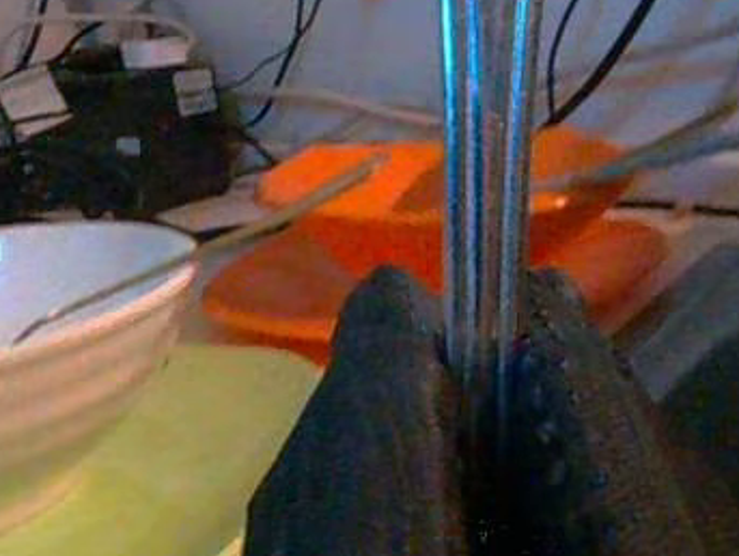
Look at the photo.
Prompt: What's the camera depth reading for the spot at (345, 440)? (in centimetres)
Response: 6.6

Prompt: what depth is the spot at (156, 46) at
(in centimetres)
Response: 67.5

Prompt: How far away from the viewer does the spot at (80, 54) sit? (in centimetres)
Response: 69.1

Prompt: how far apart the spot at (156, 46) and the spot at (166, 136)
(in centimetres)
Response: 7.6

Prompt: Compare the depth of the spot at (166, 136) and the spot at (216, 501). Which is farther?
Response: spot at (166, 136)

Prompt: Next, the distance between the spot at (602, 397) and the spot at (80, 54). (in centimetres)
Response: 69.5

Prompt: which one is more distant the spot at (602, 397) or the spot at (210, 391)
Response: spot at (210, 391)

